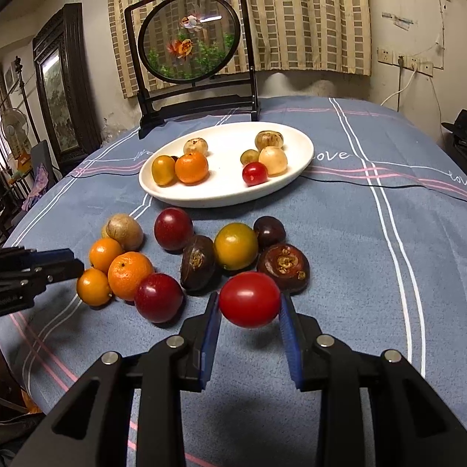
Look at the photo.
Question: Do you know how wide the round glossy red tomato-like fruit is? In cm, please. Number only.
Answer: 3.1

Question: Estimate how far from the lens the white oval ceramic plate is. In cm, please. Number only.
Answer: 23.8

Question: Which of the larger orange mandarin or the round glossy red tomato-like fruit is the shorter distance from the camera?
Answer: round glossy red tomato-like fruit

